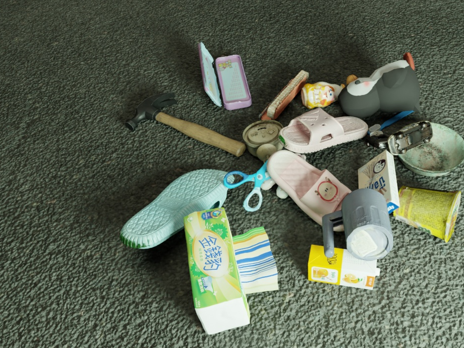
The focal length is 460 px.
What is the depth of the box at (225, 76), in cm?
120.2
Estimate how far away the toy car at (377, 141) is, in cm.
101.9
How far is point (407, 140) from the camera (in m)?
0.958
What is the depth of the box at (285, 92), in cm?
114.7
